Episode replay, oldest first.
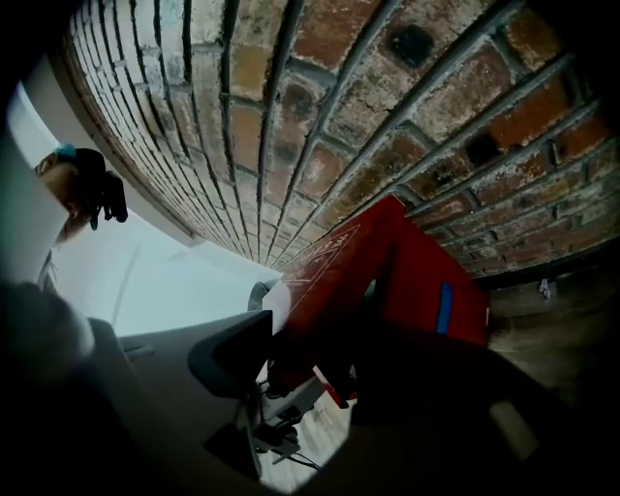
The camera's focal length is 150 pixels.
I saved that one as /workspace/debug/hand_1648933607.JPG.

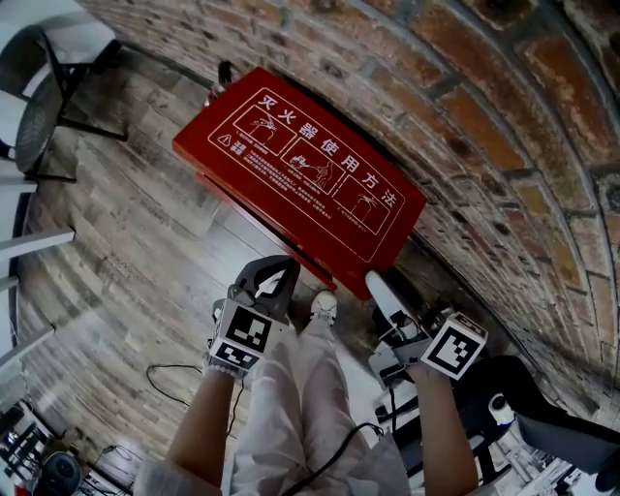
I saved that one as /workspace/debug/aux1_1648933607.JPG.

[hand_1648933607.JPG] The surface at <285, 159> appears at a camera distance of 7.4 inches.
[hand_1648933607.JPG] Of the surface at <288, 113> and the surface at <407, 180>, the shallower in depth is the surface at <288, 113>.
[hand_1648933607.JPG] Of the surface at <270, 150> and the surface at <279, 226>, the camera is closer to the surface at <270, 150>.
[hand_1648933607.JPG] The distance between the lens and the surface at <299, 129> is 5.6 inches.
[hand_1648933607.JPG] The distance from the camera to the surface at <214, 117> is 5.7 inches.
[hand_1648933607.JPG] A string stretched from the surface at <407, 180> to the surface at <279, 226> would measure 12.8 inches.
